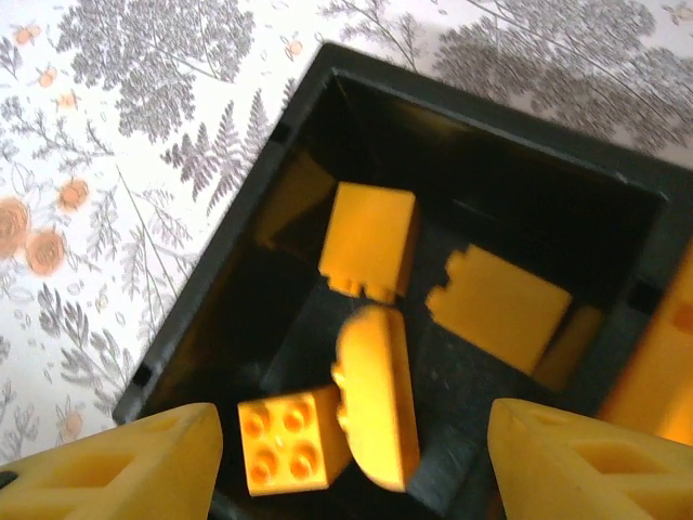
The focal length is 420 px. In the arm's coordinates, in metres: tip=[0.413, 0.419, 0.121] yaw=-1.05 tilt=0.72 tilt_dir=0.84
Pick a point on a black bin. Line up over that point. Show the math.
Black bin: pixel (486, 205)
Where the gripper would land: (399, 397)
Error right in the picture ≈ 0.037 m
Error up in the picture ≈ 0.075 m
Picture right, in the arm's axes = (cos(yaw), sin(yaw)) = (cos(-1.05), sin(-1.05)) = (0.498, -0.867)
Picture up, in the arm's axes = (-sin(yaw), cos(yaw)) = (0.867, 0.498)
Move = error right · picture right + error up · picture up = 0.037 · (0.498, -0.867) + 0.075 · (0.867, 0.498) = (0.083, 0.005) m
New position = tip + move = (0.413, 0.419) + (0.083, 0.005) = (0.496, 0.424) m
Length of the move = √(0.083² + 0.005²) = 0.083 m
Lined up to begin with (within 0.02 m)? 0.083 ≥ 0.02, so no
